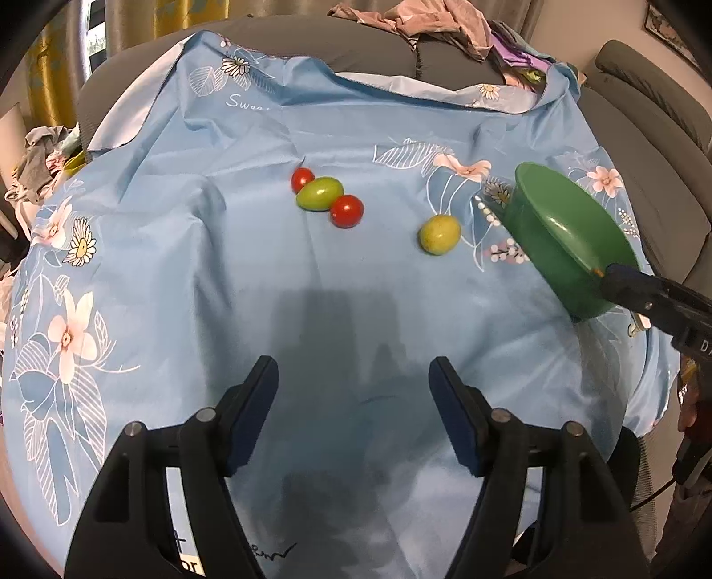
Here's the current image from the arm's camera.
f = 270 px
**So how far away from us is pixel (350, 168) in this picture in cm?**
about 28.5 cm

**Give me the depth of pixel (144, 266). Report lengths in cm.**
about 18.8 cm

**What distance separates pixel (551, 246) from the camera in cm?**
about 19.3 cm

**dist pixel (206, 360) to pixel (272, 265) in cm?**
about 9.9 cm

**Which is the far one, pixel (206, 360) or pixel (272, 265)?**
pixel (272, 265)

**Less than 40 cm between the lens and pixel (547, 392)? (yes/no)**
yes

